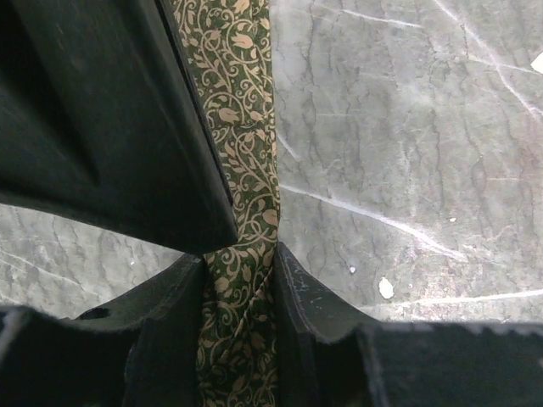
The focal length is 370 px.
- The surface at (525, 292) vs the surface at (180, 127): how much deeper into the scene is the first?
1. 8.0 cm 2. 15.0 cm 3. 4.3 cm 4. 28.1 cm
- 1.
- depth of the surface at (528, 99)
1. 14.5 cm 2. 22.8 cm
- 1.
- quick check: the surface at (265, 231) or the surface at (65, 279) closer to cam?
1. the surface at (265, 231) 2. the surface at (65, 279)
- 1.
